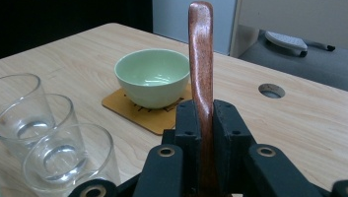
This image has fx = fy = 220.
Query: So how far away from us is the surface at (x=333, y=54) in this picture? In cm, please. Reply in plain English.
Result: The distance from the camera to the surface at (x=333, y=54) comes out to 180.3 cm.
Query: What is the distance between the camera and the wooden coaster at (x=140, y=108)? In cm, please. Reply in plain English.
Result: Looking through the camera, the wooden coaster at (x=140, y=108) is about 35.8 cm away.
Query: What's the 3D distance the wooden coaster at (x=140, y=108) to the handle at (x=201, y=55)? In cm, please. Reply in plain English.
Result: Between the wooden coaster at (x=140, y=108) and the handle at (x=201, y=55), the distance is 25.6 cm.
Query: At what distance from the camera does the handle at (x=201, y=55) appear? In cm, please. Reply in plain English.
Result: As far as I can tell, the handle at (x=201, y=55) is 11.6 cm from the camera.
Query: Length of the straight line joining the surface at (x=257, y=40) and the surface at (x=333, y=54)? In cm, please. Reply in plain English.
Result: In the real scene, the surface at (x=257, y=40) and the surface at (x=333, y=54) are separated by 66.5 cm, point to point.
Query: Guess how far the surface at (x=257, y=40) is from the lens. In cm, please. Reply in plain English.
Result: The depth at the surface at (x=257, y=40) is 206.9 cm.
